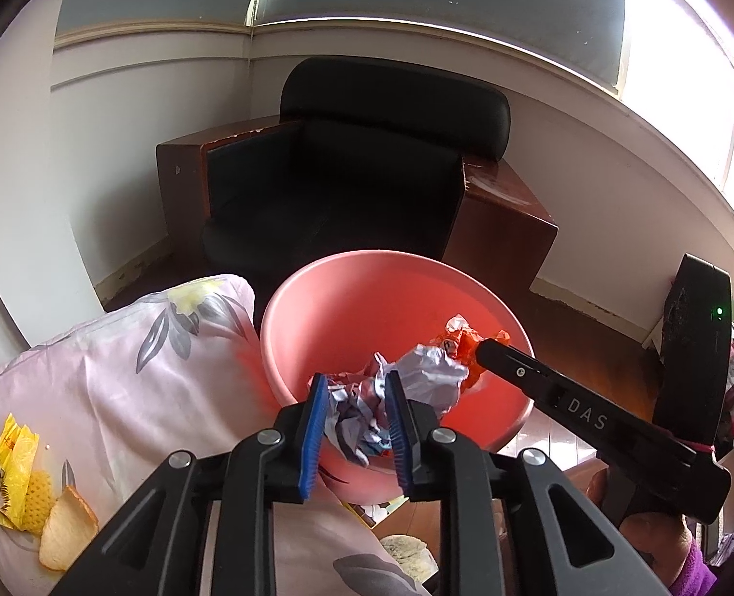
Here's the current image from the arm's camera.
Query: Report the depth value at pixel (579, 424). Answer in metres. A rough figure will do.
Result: roughly 0.09 metres
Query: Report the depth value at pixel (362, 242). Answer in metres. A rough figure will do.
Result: roughly 0.65 metres
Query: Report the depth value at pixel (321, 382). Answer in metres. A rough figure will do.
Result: roughly 0.11 metres
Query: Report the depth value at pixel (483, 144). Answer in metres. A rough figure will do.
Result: roughly 0.81 metres
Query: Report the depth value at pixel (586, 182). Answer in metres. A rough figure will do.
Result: roughly 0.89 metres
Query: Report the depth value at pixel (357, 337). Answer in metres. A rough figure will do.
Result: roughly 0.35 metres
